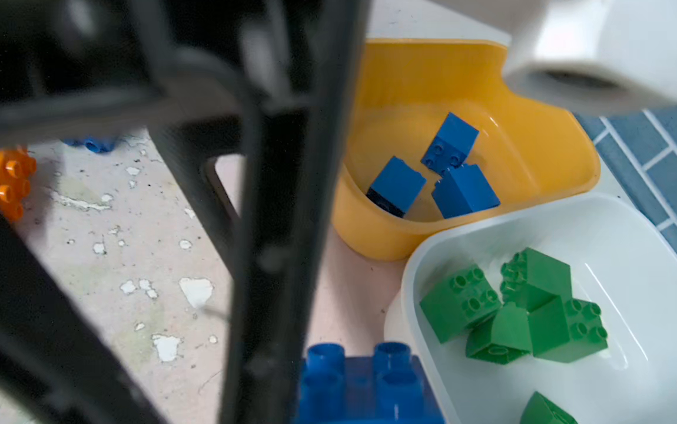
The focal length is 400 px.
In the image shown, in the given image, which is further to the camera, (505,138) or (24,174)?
(505,138)

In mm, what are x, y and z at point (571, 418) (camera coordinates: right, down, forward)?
(158, 131, 256)

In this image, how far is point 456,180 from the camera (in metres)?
0.32

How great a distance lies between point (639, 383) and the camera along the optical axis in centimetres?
30.1

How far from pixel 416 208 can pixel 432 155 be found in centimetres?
4.9

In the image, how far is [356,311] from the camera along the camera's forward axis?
0.27m

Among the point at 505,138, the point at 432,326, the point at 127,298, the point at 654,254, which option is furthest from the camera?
the point at 505,138

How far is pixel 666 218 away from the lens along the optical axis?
43.4cm

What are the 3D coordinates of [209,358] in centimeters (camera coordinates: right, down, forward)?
(-7.5, 8.1, 23.3)

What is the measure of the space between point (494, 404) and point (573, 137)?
0.23 m

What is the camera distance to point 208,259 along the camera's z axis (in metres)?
0.27

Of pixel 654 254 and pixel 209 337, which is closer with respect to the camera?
pixel 209 337

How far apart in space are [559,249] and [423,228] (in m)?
0.18

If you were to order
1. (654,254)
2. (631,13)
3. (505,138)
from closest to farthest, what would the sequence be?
(631,13)
(654,254)
(505,138)

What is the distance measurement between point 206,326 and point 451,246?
158 mm

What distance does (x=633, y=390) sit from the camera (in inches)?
11.69

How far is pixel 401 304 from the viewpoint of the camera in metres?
0.21

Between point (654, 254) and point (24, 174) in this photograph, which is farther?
point (654, 254)

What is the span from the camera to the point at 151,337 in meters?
0.23

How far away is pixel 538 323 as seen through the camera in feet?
0.95

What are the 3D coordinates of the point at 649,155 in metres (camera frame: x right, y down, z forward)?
(0.357, -0.059, 0.446)

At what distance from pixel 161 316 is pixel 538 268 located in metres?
0.26
